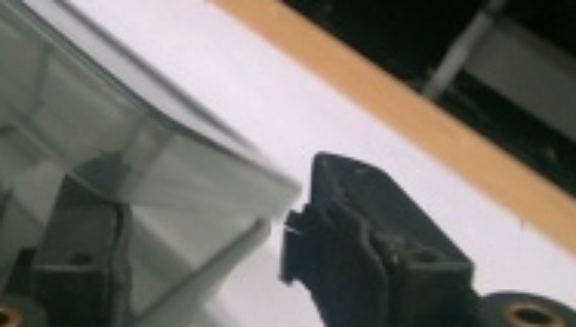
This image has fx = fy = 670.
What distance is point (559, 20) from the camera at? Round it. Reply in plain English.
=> Close to 5 feet.
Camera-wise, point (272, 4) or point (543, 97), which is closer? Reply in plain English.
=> Going with point (272, 4).
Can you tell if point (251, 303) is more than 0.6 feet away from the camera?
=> Yes.
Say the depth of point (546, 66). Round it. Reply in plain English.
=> The depth is 5 feet.
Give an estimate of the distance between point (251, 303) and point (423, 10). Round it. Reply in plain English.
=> 6 feet
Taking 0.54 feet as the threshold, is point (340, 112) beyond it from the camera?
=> Yes.
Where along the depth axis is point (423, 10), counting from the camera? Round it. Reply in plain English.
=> Roughly 6 feet.
